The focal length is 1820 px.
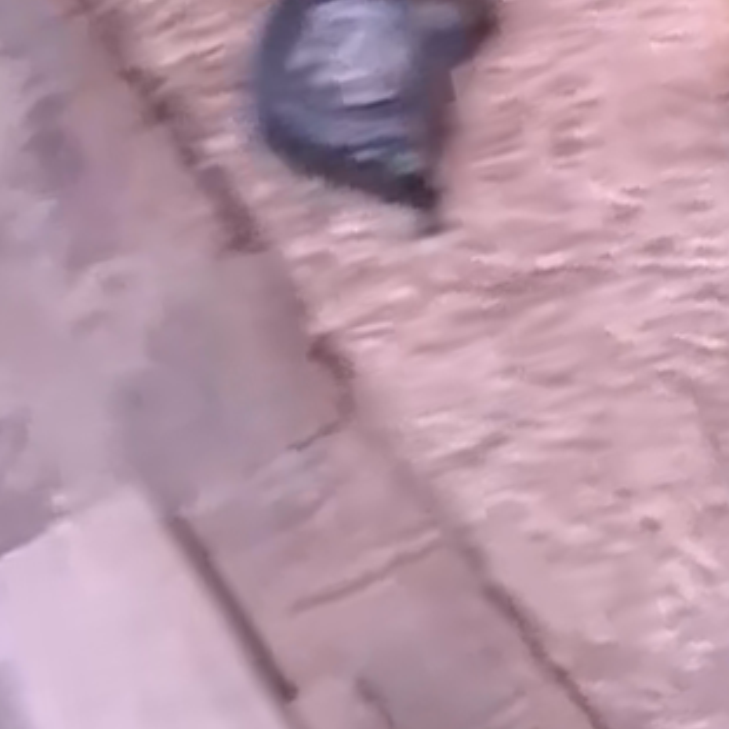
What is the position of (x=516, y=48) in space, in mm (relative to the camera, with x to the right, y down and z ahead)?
(56, -118, 671)

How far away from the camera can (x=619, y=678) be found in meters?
0.608

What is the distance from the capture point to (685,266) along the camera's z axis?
2.158 ft

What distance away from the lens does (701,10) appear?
2.178ft

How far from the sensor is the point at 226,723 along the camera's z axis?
56.1cm

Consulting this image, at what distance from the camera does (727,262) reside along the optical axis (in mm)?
654

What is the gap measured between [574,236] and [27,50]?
21.7 centimetres

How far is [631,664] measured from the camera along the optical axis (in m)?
0.612

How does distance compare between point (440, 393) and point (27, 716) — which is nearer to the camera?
point (27, 716)

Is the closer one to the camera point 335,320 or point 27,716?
point 27,716

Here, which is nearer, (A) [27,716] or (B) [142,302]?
(A) [27,716]

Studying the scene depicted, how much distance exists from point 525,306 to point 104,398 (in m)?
0.151

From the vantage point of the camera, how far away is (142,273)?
0.650 metres

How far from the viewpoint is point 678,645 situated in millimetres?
613

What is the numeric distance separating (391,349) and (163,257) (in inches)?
3.49

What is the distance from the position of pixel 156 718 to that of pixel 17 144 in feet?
0.736

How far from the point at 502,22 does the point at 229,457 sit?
195 millimetres

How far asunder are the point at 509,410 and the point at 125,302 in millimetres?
140

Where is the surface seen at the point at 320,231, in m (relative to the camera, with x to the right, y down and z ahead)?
(-0.016, -0.050, 0.679)

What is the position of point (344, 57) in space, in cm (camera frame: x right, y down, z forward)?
(-0.8, -11.2, 66.2)

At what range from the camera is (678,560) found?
621 mm
